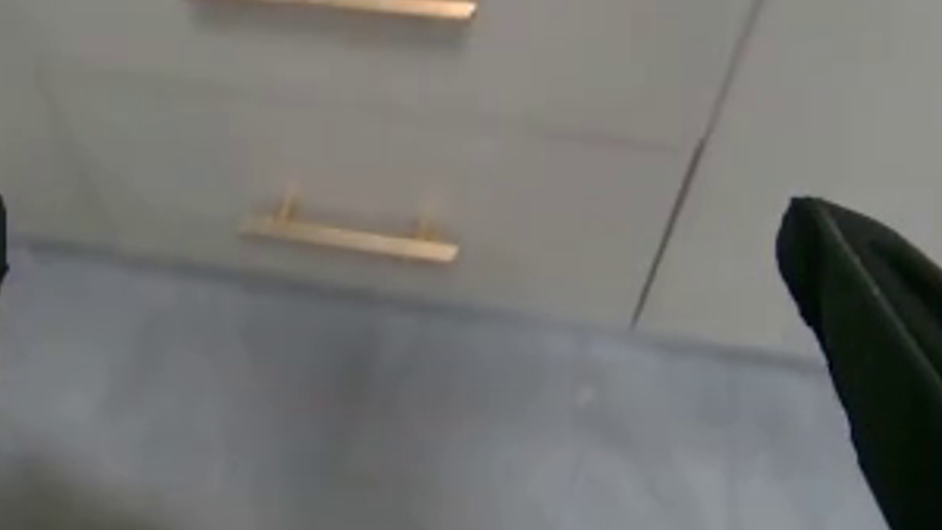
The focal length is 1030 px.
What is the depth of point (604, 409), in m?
0.804
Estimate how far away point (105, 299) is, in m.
0.890
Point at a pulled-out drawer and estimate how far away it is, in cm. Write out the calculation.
Pixel: (346, 199)
Endpoints: (84, 161), (657, 240)
Size in pixels = √((657 - 84)² + (240 - 161)²) = 578 px
True size ≈ 41.8 cm
Distance from the camera = focal length · true size / size in pixels = 1030 · 41.8 / 578 = 74.5 cm
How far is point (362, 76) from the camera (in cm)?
61.4
